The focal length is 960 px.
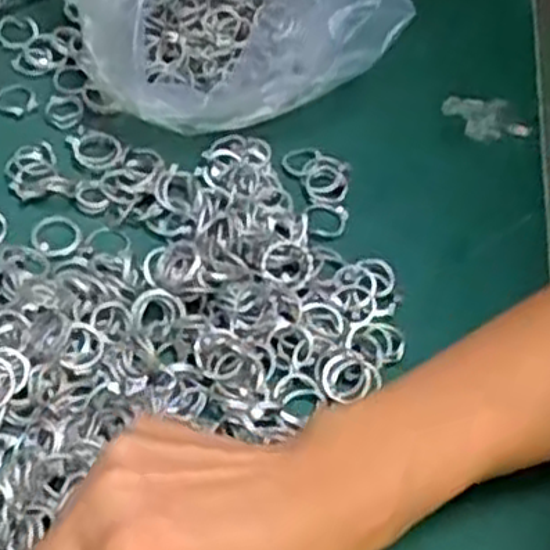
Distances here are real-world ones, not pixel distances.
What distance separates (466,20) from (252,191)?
0.586 ft

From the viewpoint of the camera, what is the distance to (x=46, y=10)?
1.747 ft

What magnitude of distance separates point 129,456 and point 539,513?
17.8 centimetres

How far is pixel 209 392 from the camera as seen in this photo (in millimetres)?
398

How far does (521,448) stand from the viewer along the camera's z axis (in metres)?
0.348

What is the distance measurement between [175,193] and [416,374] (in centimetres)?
17.2

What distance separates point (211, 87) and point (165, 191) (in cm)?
6.7

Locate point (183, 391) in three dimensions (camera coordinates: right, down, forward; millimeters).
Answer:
(-37, 47, 385)

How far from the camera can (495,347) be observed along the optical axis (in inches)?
14.08

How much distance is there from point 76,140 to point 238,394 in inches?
6.50

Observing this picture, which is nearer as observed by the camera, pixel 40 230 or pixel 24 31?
pixel 40 230

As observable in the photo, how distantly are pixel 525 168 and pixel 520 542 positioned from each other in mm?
203

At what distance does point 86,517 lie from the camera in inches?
11.45

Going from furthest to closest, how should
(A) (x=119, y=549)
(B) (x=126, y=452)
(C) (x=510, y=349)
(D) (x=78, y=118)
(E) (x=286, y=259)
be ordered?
(D) (x=78, y=118)
(E) (x=286, y=259)
(C) (x=510, y=349)
(B) (x=126, y=452)
(A) (x=119, y=549)

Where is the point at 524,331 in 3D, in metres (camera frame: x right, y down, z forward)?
(0.092, 0.021, 0.363)

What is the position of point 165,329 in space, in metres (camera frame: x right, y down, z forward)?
(-0.047, 0.023, 0.410)

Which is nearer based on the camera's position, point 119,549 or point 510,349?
point 119,549

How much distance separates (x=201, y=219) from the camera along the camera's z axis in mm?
435

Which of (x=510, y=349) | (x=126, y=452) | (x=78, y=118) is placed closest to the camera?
(x=126, y=452)

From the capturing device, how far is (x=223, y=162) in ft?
1.569

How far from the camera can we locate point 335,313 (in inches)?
16.94

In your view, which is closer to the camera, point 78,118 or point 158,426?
point 158,426

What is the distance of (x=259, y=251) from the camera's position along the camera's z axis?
440 mm
